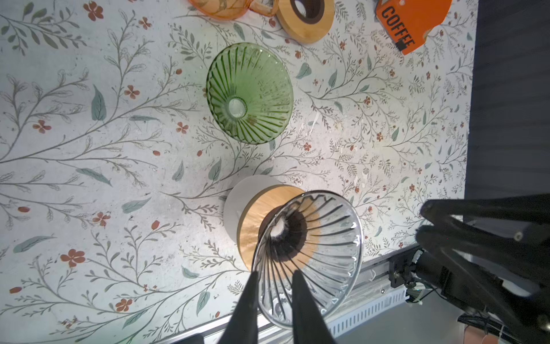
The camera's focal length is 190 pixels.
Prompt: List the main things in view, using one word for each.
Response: glasses, rolls, gripper, cables

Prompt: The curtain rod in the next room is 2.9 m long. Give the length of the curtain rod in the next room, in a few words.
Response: 2.9 m

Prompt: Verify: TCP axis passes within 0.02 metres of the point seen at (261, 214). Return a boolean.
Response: False

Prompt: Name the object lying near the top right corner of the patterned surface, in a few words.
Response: orange item labelled COFFEE

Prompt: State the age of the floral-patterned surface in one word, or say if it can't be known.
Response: Unknown

